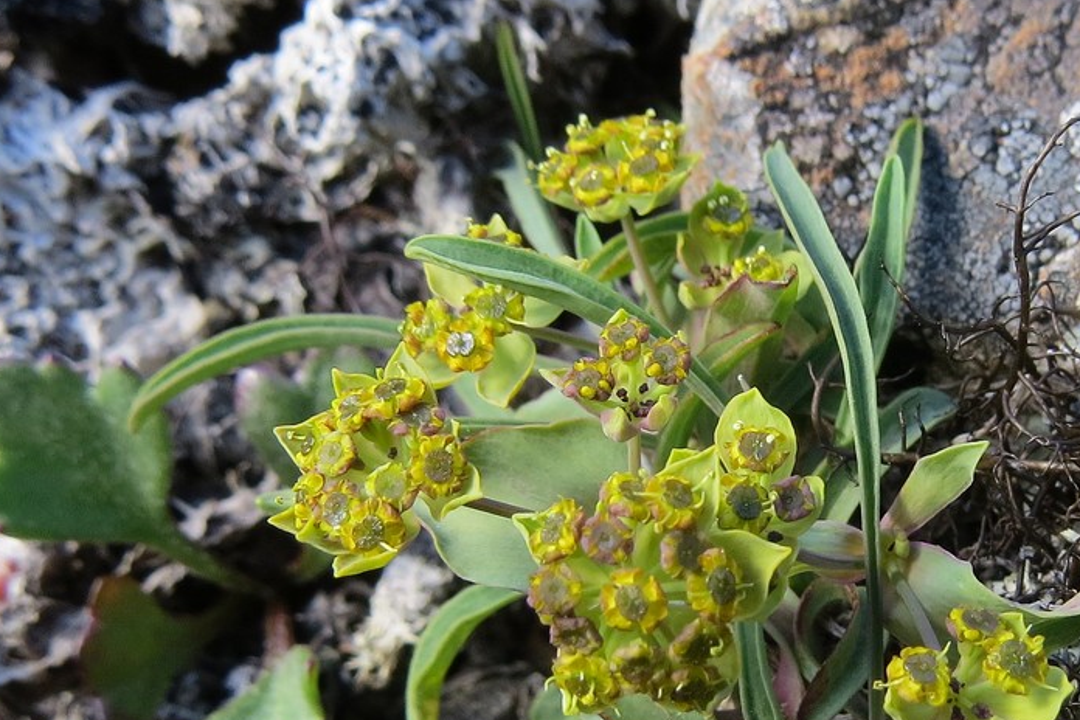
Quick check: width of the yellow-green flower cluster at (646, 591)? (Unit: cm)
1.2 cm

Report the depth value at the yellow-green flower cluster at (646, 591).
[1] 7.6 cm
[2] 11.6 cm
[1]

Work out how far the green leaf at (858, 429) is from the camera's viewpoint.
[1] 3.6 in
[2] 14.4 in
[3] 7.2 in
[1]

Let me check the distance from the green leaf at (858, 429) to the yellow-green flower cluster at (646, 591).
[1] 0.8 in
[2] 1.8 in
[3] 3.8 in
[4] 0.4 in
[1]

